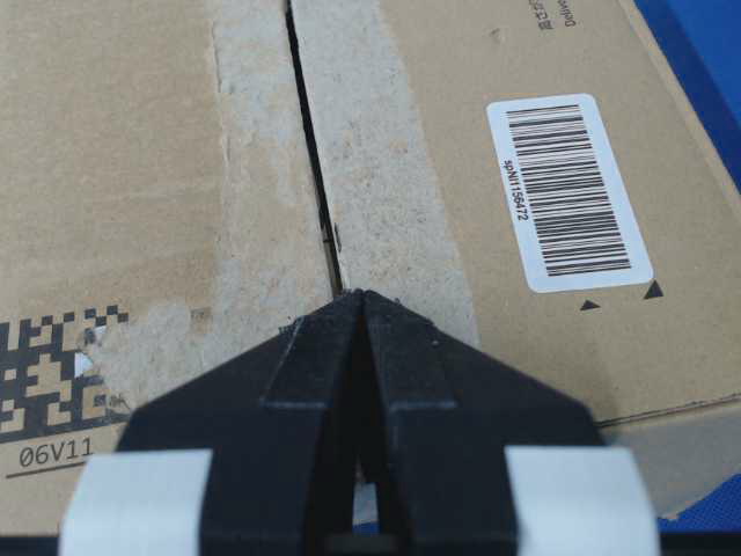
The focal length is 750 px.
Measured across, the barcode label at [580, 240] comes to 2.8 centimetres.
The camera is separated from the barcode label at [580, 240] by 17.4 centimetres.
